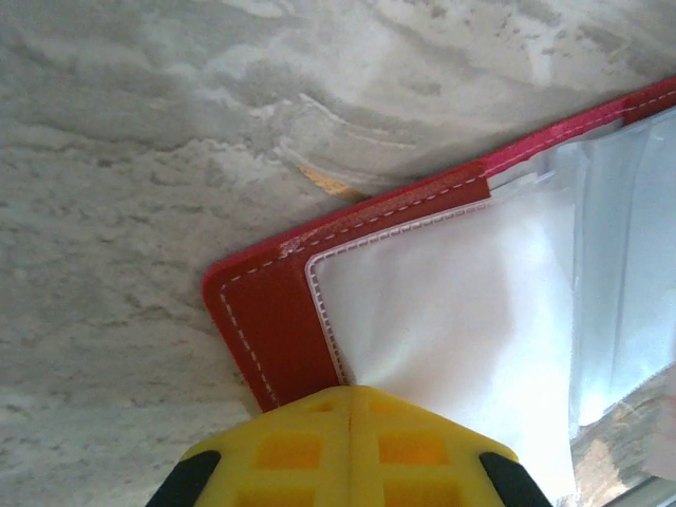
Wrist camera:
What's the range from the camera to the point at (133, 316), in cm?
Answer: 7.0 centimeters
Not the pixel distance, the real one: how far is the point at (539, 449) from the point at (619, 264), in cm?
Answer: 6.9 centimeters
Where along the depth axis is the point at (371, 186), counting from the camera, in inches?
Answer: 3.1 inches
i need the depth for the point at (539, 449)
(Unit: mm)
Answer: 140 millimeters
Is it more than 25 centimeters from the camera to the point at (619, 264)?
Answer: No
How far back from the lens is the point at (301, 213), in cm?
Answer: 7.5 centimeters
